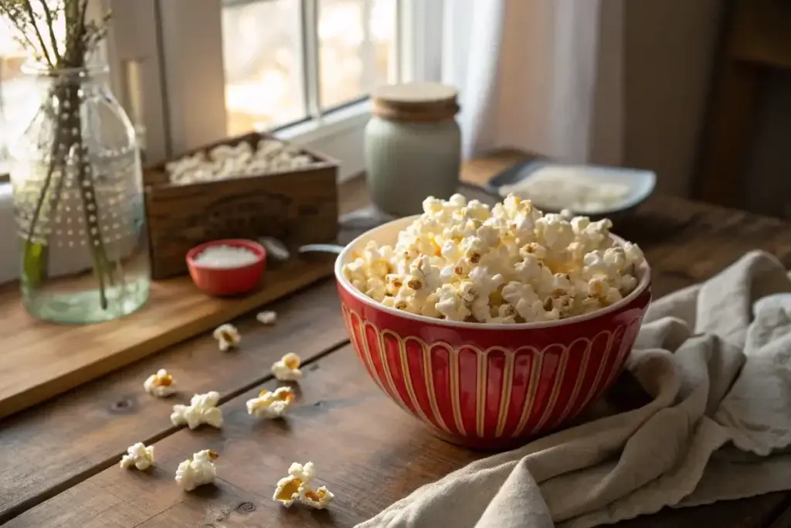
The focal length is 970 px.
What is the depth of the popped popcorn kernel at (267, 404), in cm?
89.3
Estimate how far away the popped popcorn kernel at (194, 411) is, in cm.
87.9
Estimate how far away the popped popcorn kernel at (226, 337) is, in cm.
102.7
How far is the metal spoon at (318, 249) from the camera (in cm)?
115.4
